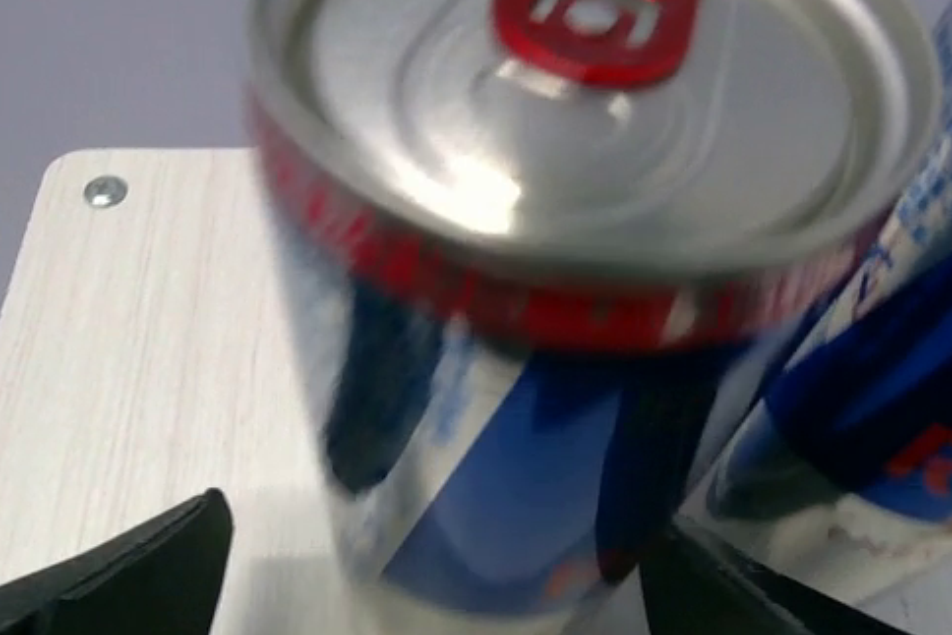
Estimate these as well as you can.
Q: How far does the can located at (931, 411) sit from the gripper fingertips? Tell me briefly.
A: Estimated at 3.4 in.
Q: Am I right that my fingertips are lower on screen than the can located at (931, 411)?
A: Yes.
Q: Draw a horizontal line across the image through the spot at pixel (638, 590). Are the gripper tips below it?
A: No.
